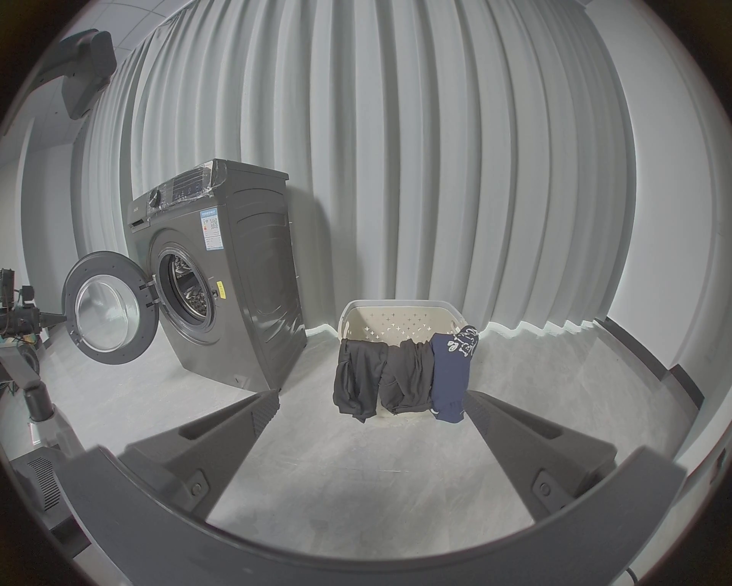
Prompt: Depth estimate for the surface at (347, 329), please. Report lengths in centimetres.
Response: 66.1 cm

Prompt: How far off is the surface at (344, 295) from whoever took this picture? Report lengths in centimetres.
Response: 106.1 cm

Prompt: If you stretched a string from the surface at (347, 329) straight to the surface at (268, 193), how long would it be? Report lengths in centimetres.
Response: 55.4 cm

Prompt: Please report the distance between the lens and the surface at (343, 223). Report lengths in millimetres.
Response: 924 mm

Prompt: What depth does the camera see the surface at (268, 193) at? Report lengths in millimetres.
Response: 618 mm

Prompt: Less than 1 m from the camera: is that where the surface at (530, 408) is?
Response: yes

